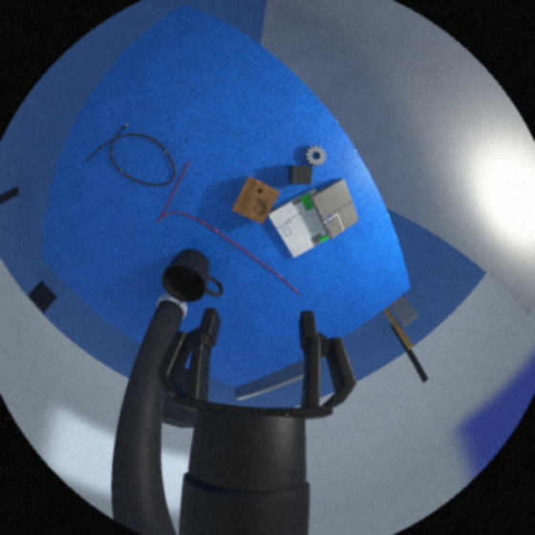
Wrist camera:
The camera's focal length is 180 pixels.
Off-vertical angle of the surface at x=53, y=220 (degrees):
90
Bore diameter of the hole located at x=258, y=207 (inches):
1.3
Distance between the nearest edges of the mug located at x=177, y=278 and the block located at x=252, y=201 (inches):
4.8
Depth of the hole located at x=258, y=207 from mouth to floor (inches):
0.2
